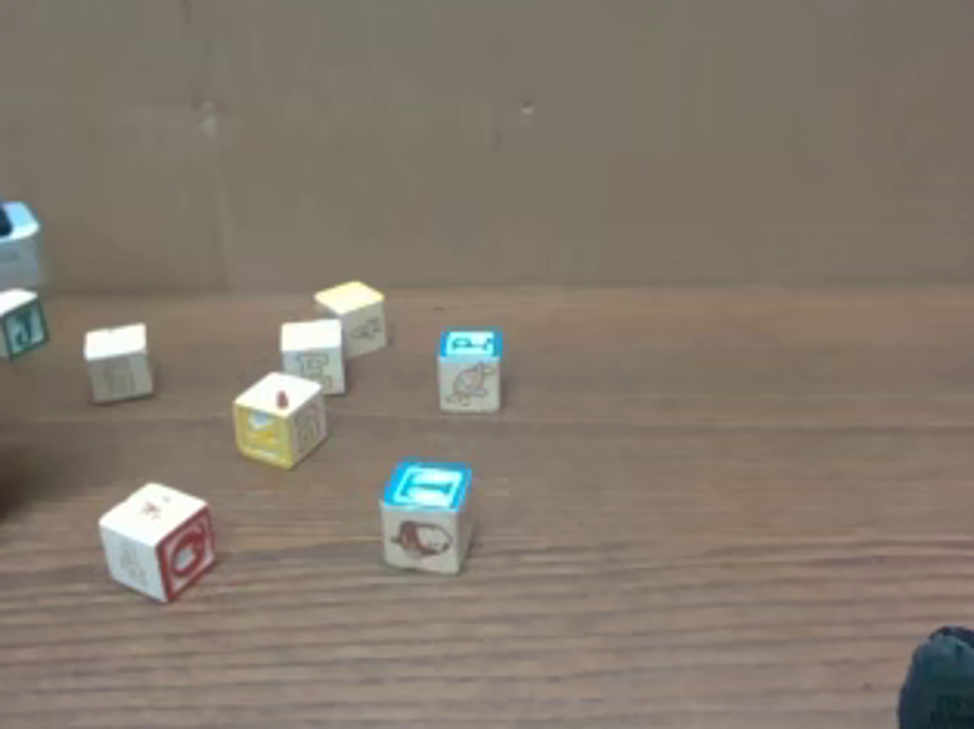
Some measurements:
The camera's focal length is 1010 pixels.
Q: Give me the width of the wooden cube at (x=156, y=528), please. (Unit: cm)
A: In reality, the wooden cube at (x=156, y=528) is 4.3 cm wide.
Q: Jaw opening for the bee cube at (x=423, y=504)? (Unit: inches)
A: The width across the bee cube at (x=423, y=504) works out to 1.3 in.
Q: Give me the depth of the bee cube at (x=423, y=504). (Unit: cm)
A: Along the camera's viewing axis, the bee cube at (x=423, y=504) is 38.4 cm out.
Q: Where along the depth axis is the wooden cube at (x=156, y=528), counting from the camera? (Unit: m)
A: The wooden cube at (x=156, y=528) has a depth from the camera of 0.378 m.
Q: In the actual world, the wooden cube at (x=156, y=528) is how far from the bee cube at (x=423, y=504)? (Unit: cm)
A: As the crow flies, the wooden cube at (x=156, y=528) to the bee cube at (x=423, y=504) is 10.1 cm.
